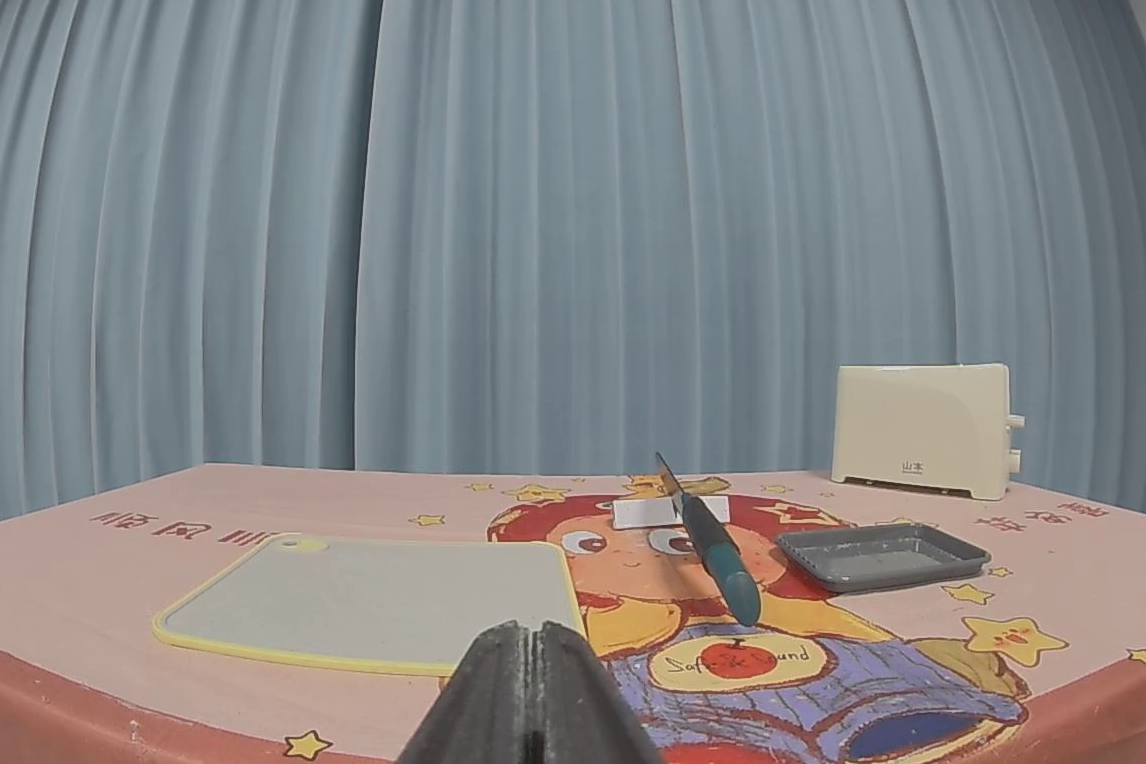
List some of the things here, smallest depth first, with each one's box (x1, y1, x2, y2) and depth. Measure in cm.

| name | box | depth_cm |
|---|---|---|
| knife with teal handle | [656, 453, 761, 627] | 29.3 |
| white cutting board | [154, 534, 581, 676] | 31.0 |
| dark gray tray | [778, 523, 989, 594] | 35.4 |
| cream toaster | [832, 364, 1024, 500] | 51.9 |

